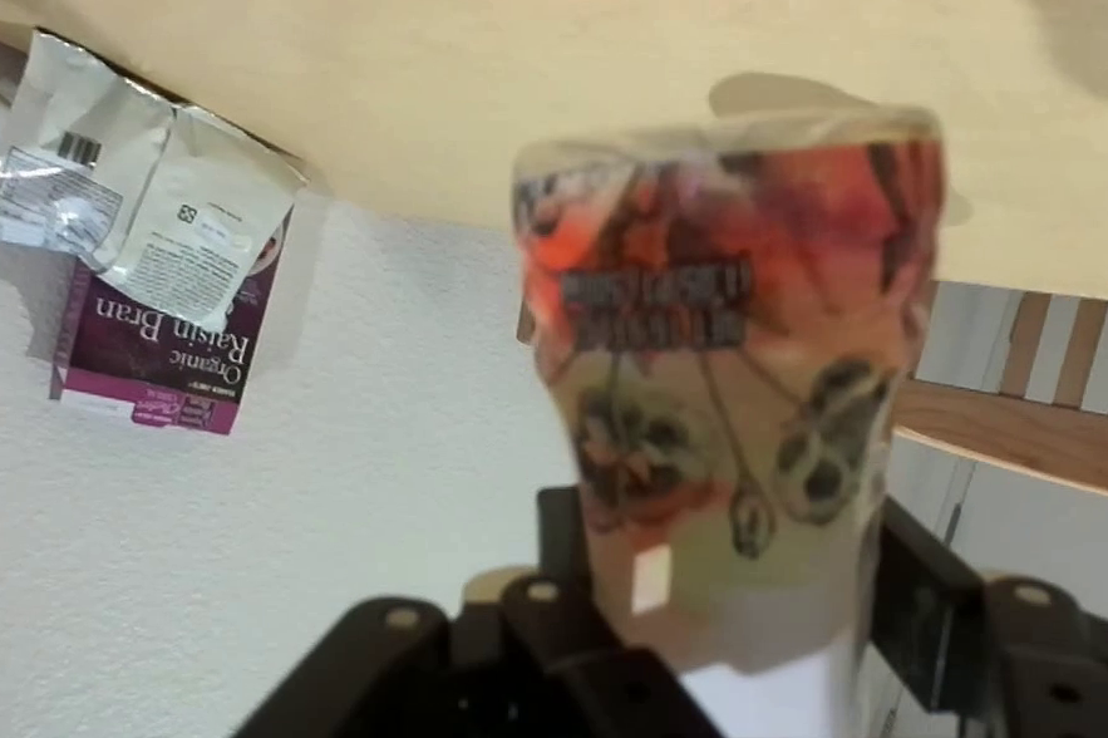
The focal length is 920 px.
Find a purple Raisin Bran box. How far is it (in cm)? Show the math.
Pixel: (143, 368)
Edges: (69, 299), (256, 342)
Apparent size = √((256 - 69)² + (342 - 299)²) = 192 px
True size ≈ 19.9 cm
Depth = focal length × true size / apparent size = 920 × 19.9 / 192 = 95.4 cm
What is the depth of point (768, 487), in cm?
12.6
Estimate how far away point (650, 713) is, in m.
0.09
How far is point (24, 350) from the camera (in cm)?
96.9
